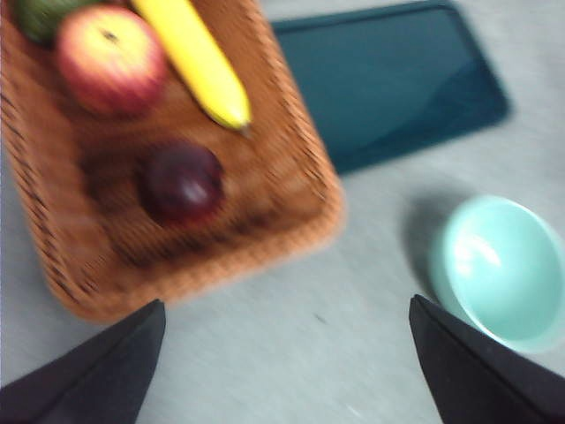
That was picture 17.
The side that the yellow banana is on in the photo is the left.
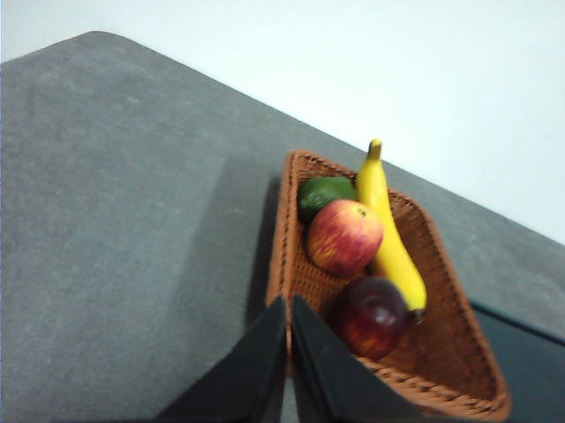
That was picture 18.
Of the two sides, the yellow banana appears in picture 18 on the right.
